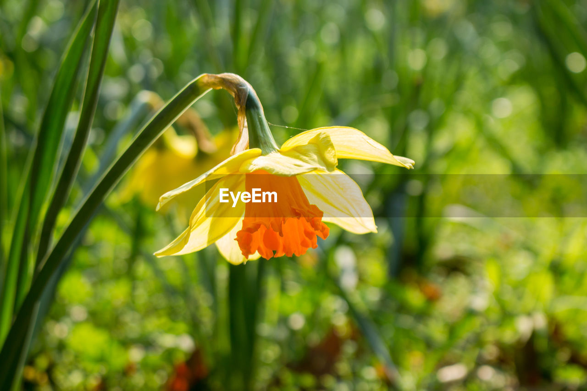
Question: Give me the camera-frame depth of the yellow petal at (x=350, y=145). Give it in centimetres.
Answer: 17.5 cm

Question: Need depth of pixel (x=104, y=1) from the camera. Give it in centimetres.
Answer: 17.6 cm

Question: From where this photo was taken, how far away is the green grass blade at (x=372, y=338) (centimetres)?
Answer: 29.8 cm

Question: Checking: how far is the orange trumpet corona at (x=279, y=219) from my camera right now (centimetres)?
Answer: 18.2 cm

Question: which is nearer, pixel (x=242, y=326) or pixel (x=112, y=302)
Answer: pixel (x=242, y=326)

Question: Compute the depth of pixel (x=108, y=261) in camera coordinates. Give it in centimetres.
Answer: 44.4 cm

